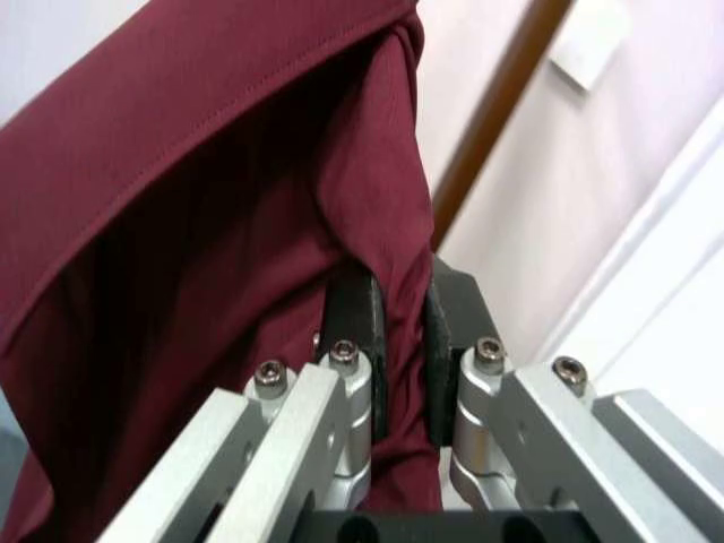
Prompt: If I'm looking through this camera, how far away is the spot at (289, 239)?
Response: roughly 14.3 centimeters

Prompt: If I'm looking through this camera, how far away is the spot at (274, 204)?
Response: roughly 14.4 centimeters

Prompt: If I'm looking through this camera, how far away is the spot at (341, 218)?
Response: roughly 12.8 centimeters

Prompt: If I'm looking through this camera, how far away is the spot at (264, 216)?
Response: roughly 14.4 centimeters

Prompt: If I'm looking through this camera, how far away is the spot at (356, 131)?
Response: roughly 12.3 centimeters

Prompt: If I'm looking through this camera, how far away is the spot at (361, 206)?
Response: roughly 12.2 centimeters

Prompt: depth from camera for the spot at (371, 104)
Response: roughly 12.0 centimeters

